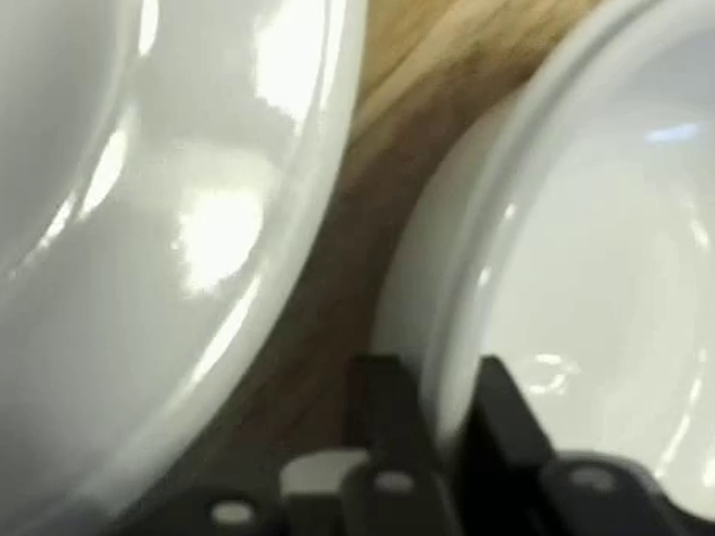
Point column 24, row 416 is 0.021 meters above the table.
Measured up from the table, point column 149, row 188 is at 0.018 meters.
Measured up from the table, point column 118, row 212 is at 0.017 meters.
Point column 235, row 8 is 0.020 meters above the table.
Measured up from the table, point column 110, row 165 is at 0.016 meters.
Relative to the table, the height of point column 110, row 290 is 0.019 meters.
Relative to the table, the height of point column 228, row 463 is 0.000 meters.
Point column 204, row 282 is 0.024 meters above the table.
